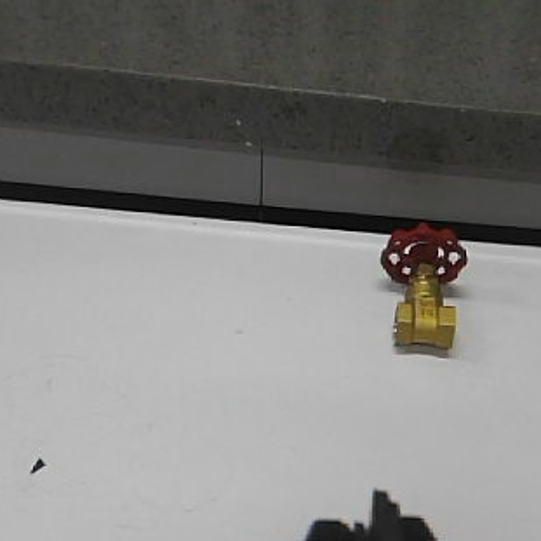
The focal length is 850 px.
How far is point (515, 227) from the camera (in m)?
0.585
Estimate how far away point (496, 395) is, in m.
0.472
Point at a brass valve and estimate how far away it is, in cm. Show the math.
Location: (423, 256)
Endpoints: (418, 343), (427, 225)
Size in pixels = sqrt((427 - 418)^2 + (343 - 225)^2) = 118 px
True size ≈ 7.1 cm
Distance from the camera = focal length * true size / size in pixels = 850 * 7.1 / 118 = 51.1 cm
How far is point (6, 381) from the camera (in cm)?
44.7
